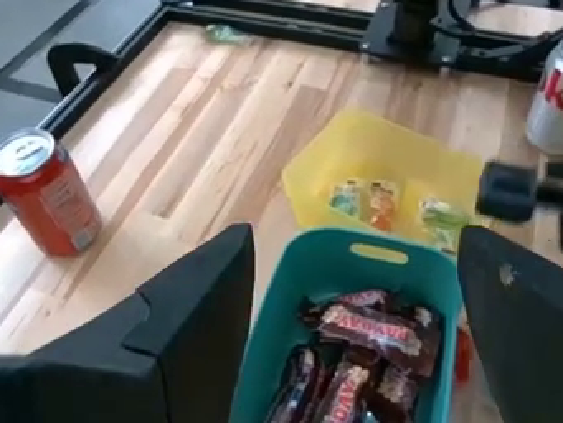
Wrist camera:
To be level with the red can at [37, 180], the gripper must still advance 31.6 centimetres.
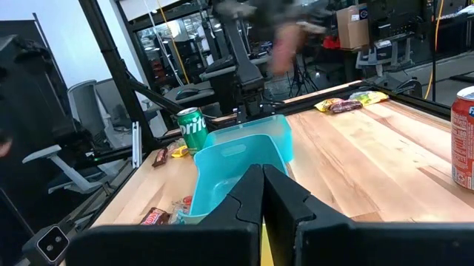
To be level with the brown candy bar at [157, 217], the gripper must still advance 24.4 centimetres.
